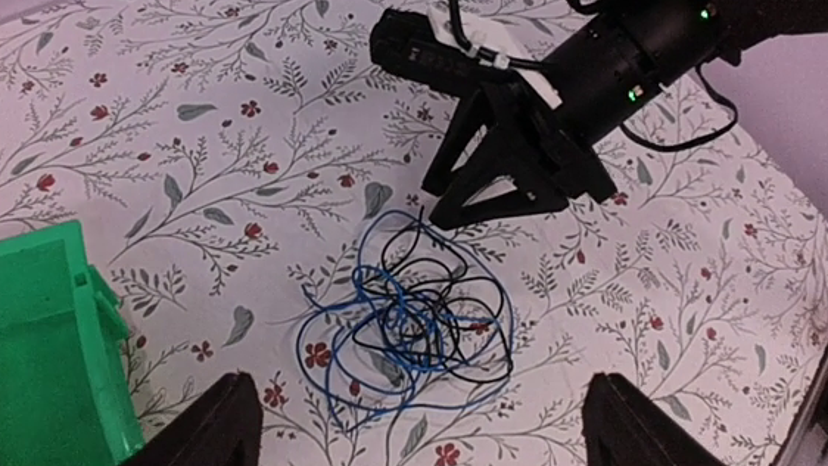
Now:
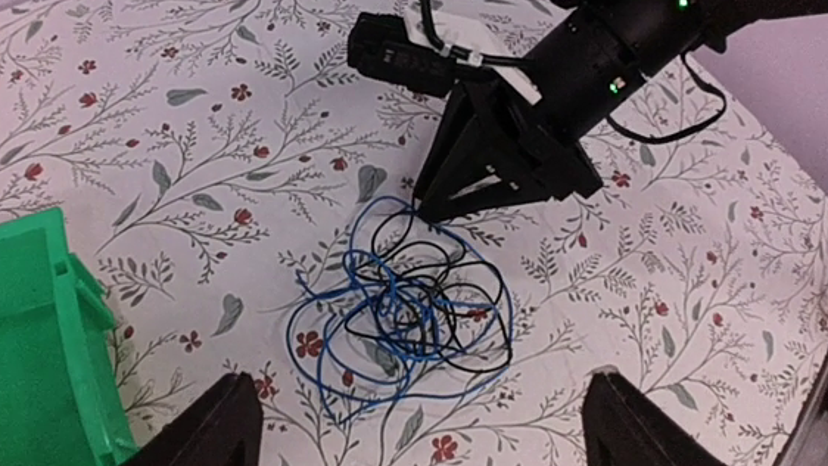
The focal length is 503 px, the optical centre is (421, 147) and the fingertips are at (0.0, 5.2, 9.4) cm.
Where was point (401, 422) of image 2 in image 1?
[406, 431]
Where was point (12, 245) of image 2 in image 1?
[31, 256]
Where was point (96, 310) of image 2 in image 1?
[112, 320]
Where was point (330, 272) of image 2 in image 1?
[338, 285]
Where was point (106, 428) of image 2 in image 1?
[125, 434]
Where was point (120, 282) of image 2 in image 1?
[132, 293]
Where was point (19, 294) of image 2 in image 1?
[32, 302]
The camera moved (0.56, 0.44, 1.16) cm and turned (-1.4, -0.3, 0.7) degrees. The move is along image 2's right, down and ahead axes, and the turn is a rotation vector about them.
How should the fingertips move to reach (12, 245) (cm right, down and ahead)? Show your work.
Match in image 1: (31, 256)
Lens distortion: too large to triangulate
Estimated depth ~ 18.6 cm
Right of the camera ~ -19.9 cm
Down from the camera ~ 4.8 cm
Offset = (right, down, depth) - fingertips = (-19.9, 4.8, 18.6) - (0.0, 5.2, 9.4) = (-19.9, -0.4, 9.2) cm
Would closing now pinch that exact spot? no
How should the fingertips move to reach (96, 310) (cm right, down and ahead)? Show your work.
Match in image 1: (112, 320)
Lens distortion: too large to triangulate
Estimated depth ~ 20.9 cm
Right of the camera ~ -16.4 cm
Down from the camera ~ 8.2 cm
Offset = (right, down, depth) - fingertips = (-16.4, 8.2, 20.9) - (0.0, 5.2, 9.4) = (-16.4, 3.0, 11.5) cm
Would closing now pinch that exact spot? no
